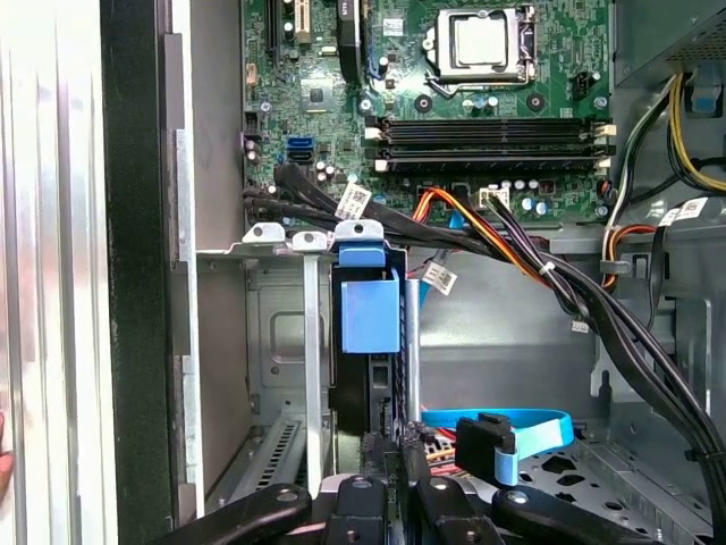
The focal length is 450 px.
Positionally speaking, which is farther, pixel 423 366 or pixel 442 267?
pixel 423 366

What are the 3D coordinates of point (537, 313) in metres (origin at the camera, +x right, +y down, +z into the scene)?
(0.125, 0.026, 0.321)

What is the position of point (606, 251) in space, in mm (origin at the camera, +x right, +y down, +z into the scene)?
(157, -17, 287)

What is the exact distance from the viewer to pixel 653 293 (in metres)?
0.237

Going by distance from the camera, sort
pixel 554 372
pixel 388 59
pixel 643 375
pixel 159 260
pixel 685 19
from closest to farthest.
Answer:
pixel 159 260, pixel 643 375, pixel 685 19, pixel 388 59, pixel 554 372

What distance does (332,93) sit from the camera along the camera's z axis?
299 millimetres

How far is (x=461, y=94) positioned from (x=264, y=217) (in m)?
0.154

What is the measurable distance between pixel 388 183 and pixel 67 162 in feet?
0.760

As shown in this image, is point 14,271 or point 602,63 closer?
point 602,63

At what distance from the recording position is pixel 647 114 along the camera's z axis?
0.291m

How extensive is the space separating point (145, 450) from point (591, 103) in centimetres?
32.2

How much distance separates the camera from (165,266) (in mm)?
146

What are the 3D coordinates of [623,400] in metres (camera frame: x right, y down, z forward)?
(0.153, 0.072, 0.262)

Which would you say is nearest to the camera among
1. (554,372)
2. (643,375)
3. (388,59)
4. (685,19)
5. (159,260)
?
(159,260)

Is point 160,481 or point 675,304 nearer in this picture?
point 160,481

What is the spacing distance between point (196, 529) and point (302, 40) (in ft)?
0.945

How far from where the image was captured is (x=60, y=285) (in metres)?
0.323

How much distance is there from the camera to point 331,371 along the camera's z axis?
168mm

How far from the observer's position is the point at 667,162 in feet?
1.009

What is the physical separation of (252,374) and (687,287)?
26.9 centimetres

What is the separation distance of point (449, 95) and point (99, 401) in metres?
0.329

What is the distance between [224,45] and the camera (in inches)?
10.33

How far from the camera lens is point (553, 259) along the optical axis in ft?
0.830
